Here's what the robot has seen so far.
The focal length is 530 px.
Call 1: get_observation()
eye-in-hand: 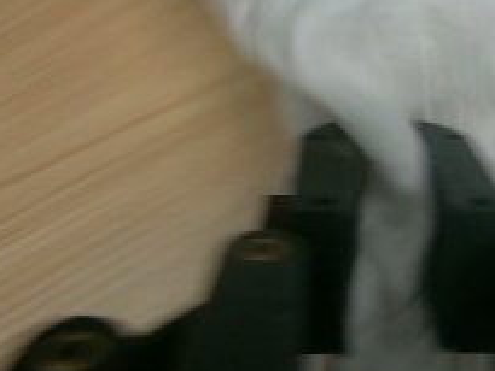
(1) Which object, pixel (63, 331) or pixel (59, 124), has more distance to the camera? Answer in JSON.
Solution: {"value": "pixel (59, 124)"}
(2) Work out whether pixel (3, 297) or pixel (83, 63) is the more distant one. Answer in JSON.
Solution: {"value": "pixel (83, 63)"}
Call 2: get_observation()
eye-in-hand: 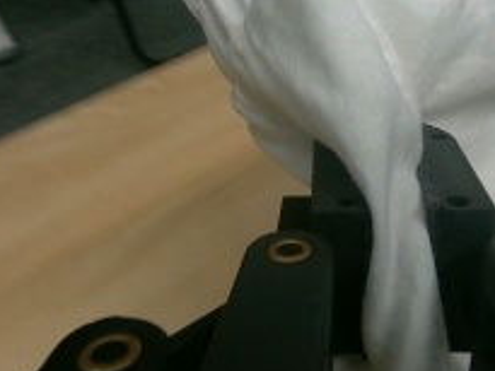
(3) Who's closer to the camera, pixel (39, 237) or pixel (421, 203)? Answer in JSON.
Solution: {"value": "pixel (421, 203)"}
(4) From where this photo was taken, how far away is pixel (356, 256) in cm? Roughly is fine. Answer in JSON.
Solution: {"value_cm": 8}
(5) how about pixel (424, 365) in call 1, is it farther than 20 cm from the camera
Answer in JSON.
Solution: {"value": false}
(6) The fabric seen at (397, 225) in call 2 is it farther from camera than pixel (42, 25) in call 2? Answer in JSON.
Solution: {"value": false}
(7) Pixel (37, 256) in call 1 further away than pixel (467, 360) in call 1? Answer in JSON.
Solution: {"value": true}
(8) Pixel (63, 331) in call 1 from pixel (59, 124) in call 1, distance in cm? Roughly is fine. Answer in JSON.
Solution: {"value_cm": 9}
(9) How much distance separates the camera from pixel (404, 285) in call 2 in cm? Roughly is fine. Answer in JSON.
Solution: {"value_cm": 8}
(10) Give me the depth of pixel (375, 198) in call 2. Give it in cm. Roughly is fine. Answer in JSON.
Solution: {"value_cm": 8}
